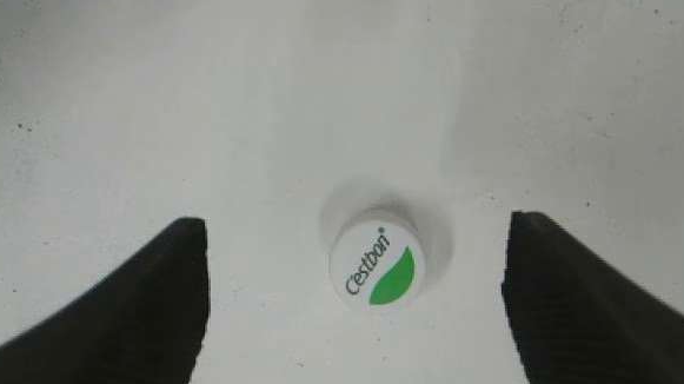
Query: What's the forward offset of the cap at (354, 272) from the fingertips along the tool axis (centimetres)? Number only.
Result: 4.3
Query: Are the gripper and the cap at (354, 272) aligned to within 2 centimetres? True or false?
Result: False.
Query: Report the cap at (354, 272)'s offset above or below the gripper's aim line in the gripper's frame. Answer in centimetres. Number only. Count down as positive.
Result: 3.7
